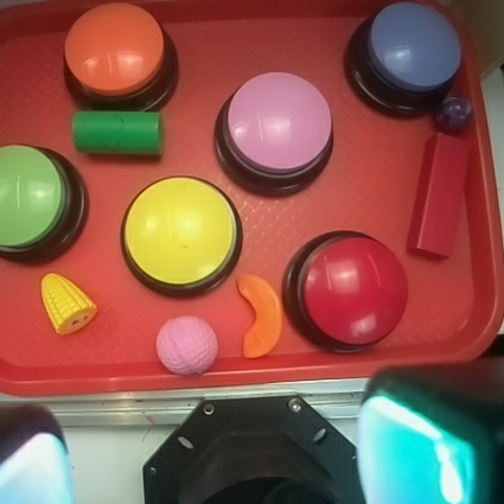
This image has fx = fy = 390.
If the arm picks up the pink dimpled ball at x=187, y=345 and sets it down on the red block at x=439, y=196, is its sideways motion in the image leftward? no
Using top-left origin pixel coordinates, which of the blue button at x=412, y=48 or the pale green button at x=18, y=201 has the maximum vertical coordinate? the pale green button
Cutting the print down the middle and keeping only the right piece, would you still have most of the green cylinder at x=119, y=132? no
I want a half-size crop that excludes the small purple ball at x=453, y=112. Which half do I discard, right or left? right
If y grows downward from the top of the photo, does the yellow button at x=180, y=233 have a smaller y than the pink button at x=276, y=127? no
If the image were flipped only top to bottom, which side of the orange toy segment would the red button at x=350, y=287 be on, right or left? right
